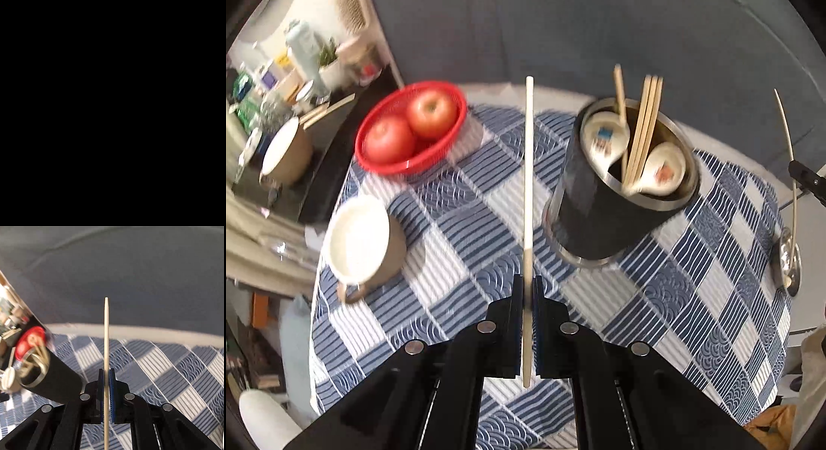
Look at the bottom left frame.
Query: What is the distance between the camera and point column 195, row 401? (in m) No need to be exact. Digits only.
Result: 0.22
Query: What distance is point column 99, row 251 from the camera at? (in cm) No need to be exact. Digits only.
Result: 23
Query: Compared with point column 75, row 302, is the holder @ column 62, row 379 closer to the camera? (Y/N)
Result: Y
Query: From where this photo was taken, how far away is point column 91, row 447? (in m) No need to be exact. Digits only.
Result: 0.22
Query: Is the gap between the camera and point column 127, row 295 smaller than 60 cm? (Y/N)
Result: Y
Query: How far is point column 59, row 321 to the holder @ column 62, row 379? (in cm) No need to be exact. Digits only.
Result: 37
